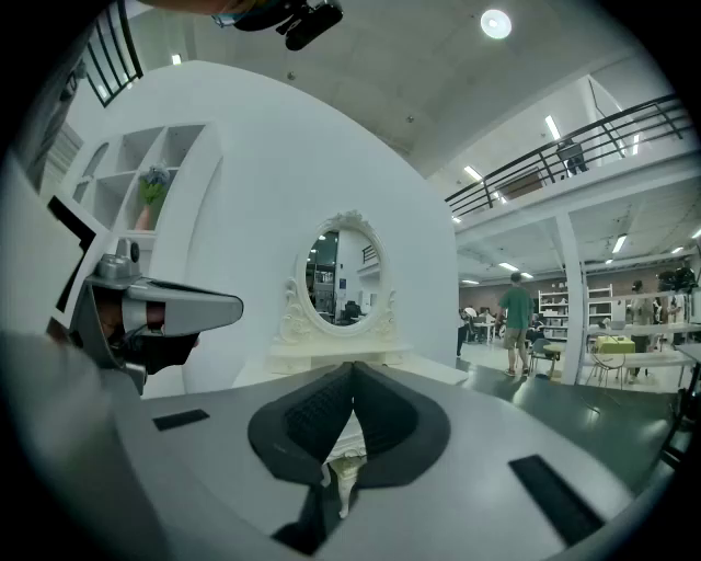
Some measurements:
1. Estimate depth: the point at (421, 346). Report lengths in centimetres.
70.1 centimetres
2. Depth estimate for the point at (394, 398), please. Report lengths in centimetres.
6.9 centimetres
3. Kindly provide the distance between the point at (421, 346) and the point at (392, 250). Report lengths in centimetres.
45.7 centimetres
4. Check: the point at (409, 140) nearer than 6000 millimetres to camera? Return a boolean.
true
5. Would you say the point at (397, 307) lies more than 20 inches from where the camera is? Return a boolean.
true
